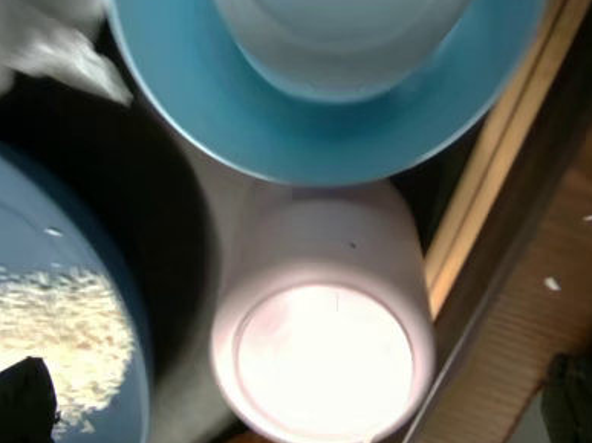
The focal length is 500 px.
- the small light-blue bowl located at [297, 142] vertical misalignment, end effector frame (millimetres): 26 up
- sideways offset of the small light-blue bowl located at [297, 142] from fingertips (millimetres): 3 to the right
